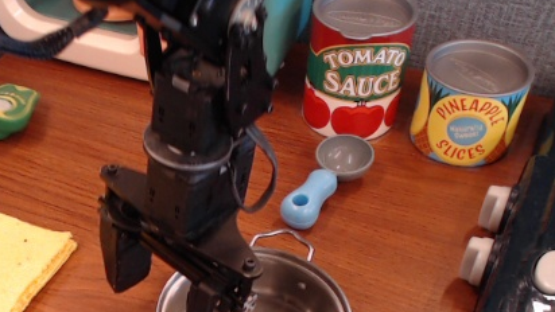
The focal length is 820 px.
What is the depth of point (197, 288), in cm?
38.6
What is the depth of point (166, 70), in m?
0.337
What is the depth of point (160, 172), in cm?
37.1
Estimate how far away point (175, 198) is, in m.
0.372
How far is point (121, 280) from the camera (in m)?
0.442
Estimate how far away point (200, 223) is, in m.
0.385
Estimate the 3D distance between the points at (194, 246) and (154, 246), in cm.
3.8
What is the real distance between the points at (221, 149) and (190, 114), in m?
0.026
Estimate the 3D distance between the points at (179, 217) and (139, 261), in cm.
7.4
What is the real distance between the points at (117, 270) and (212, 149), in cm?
10.4
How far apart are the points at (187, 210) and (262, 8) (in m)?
0.097
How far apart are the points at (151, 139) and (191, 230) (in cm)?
4.9
